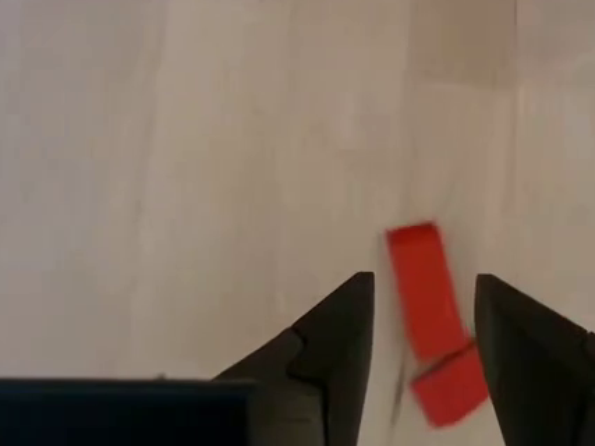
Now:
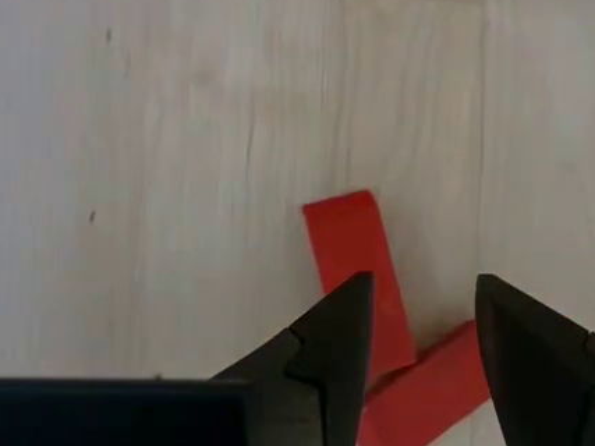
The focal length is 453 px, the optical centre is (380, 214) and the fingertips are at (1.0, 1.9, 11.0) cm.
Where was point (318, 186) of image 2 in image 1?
[397, 218]
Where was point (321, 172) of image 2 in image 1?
[399, 208]
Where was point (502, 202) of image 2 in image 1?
[528, 233]
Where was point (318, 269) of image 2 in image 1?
[397, 282]
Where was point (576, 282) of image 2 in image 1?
[584, 294]
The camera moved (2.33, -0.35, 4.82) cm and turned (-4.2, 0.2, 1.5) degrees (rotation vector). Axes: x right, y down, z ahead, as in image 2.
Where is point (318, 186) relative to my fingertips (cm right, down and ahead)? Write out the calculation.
In image 1: (397, 218)
Lens distortion: small
Corrected for the turn = (397, 218) rotated by (4.2, -0.2, -1.5) degrees = (395, 184)
Shift in x = 395 − 318 = 77 px
Pixels from centre = 395 − 380 = 15 px
Depth = (focal length × move right − pixels from centre × move ahead) ÷ shift = (453 × 2.33 − 15 × 4.82) ÷ 77 = (1055.49 − 72.3) ÷ 77 = 983.19 ÷ 77 = 12.8 cm
Right of the camera = (x − centre x) × depth ÷ focal length = (318 − 380) × 12.8 ÷ 453 = -1.8 cm
Down from the camera = (y − centre y) × depth ÷ focal length = (186 − 214) × 12.8 ÷ 453 = -0.8 cm
Offset = (right, down, depth) − fingertips = (-1.8, -0.8, 12.8) − (1.0, 1.9, 11.0) = (-2.8, -2.7, 1.8) cm
Would the fingertips close on that exact spot? no
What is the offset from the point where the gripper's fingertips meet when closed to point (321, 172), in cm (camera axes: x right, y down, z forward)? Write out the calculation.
In image 1: (399, 208)
Lens distortion: small
Corrected for the turn = (399, 208) rotated by (4.2, -0.2, -1.5) degrees = (397, 174)
Shift in x = 397 − 321 = 76 px
Pixels from centre = 397 − 380 = 17 px
Depth = (focal length × move right − pixels from centre × move ahead) ÷ shift = (453 × 2.33 − 17 × 4.82) ÷ 76 = (1055.49 − 81.94) ÷ 76 = 973.55 ÷ 76 = 12.8 cm
Right of the camera = (x − centre x) × depth ÷ focal length = (321 − 380) × 12.8 ÷ 453 = -1.7 cm
Down from the camera = (y − centre y) × depth ÷ focal length = (172 − 214) × 12.8 ÷ 453 = -1.2 cm
Offset = (right, down, depth) − fingertips = (-1.7, -1.2, 12.8) − (1.0, 1.9, 11.0) = (-2.7, -3.1, 1.8) cm
Would the fingertips close on that exact spot? no
